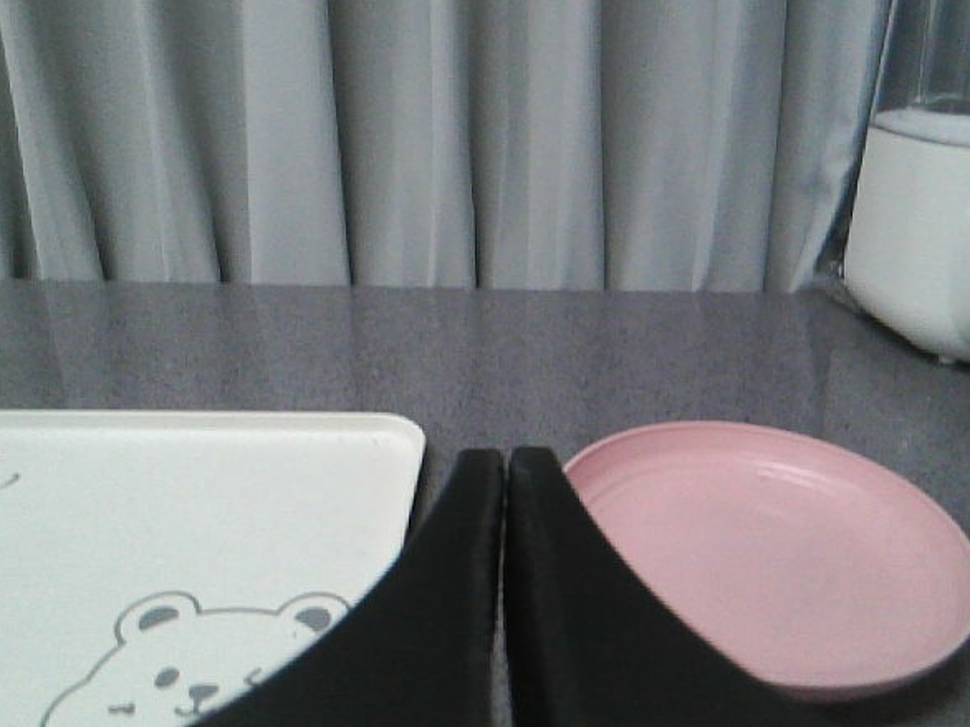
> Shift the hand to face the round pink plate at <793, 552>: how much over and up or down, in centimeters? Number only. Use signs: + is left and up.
-14.3, -19.2
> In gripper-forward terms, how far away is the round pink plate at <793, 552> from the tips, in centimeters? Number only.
23.4
